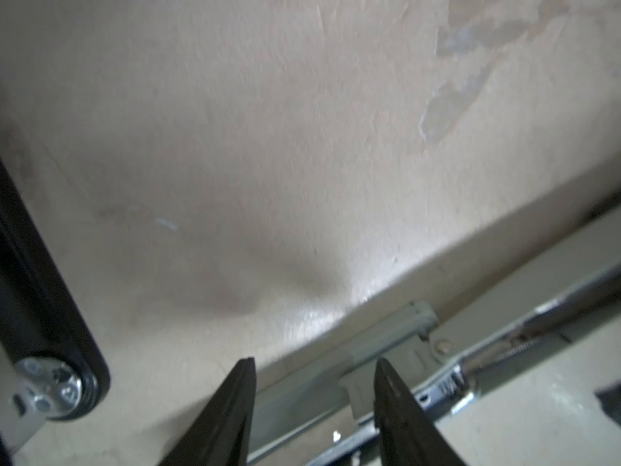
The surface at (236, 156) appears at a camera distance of 9.9 centimeters.
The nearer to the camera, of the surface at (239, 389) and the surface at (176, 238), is the surface at (239, 389).
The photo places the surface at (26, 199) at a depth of 10.0 centimeters.
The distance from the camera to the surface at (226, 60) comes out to 9.1 centimeters.
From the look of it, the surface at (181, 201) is 10.2 centimeters from the camera.
